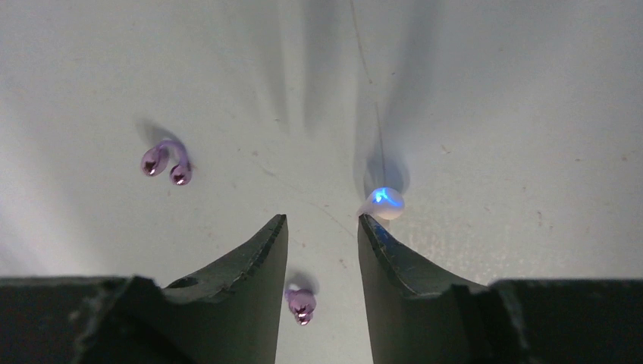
Prompt: To put the purple earbud @ [155, 159] dead centre, is aiming the camera a bit more to the right the correct fix?
(1) no (2) yes
Response: 1

Prompt: An arrow in the image starts at the purple earbud @ [155, 159] and ends at the white earbud @ [382, 205]. Ignoring vertical movement, which way does it point, left or right?
(1) left (2) right
Response: 2

